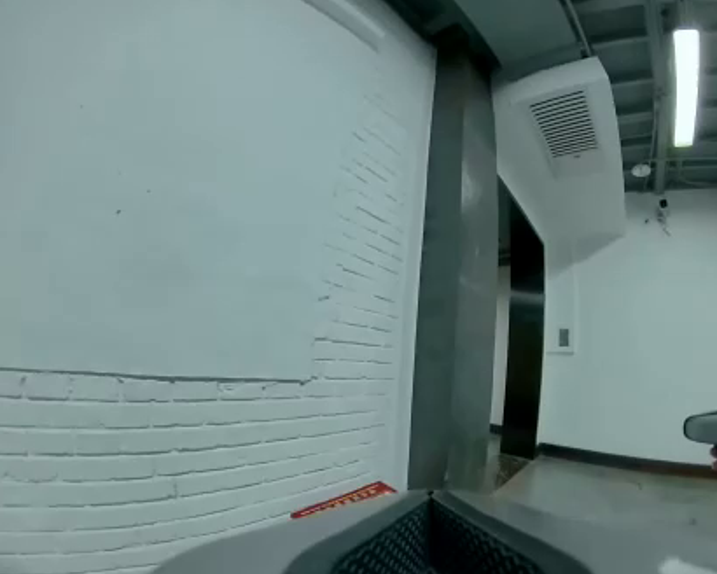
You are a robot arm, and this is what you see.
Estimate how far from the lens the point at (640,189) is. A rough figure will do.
202 centimetres
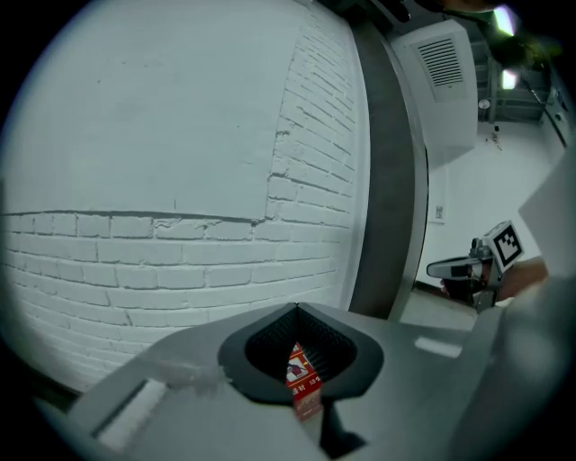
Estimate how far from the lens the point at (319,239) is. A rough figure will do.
47 centimetres
